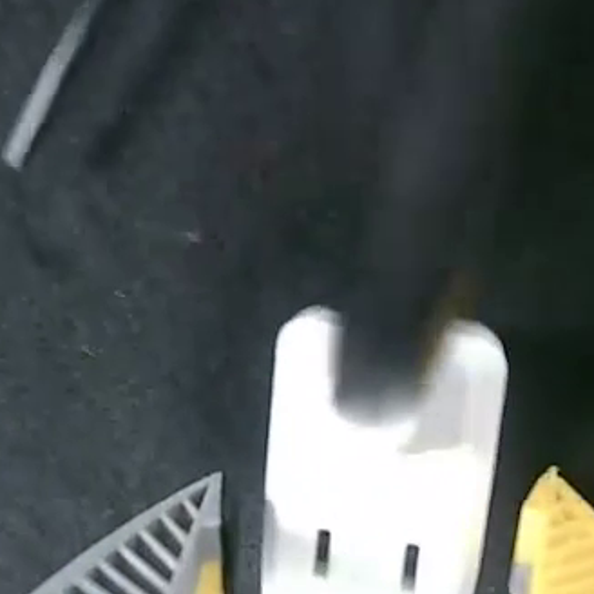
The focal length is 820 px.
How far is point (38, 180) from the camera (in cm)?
13.5
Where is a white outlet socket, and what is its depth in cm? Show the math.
Location: (373, 549)
Edges: (267, 499), (483, 520)
Size in pixels = √((483 - 267)² + (520 - 499)²) = 217 px
Physical size ≈ 2.9 cm
Depth = focal length × physical size / size in pixels = 820 × 2.9 / 217 = 11.0 cm
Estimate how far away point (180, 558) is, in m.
0.108
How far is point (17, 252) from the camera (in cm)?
13.8
